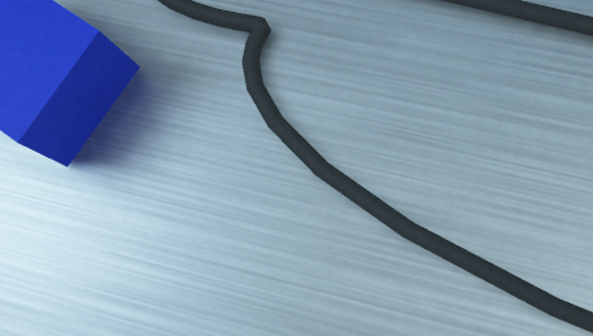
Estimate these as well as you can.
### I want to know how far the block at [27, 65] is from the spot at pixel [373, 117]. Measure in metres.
about 0.089 m

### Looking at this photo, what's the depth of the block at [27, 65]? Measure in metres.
about 0.217 m

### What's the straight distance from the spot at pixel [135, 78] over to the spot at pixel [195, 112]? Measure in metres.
about 0.021 m

